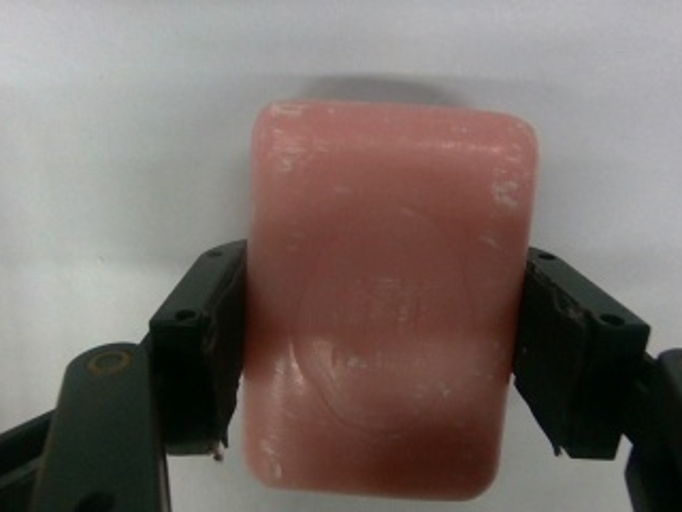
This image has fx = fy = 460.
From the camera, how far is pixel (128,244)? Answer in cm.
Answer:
About 11.0 cm.
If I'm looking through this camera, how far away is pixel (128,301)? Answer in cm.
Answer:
Close to 11.3 cm.
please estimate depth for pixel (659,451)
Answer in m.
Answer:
I'd estimate 0.062 m.
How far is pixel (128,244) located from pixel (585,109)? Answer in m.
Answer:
Roughly 0.114 m.
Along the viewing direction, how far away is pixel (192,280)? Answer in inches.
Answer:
I'd say 3.0 in.
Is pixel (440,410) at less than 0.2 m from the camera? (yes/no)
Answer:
Yes
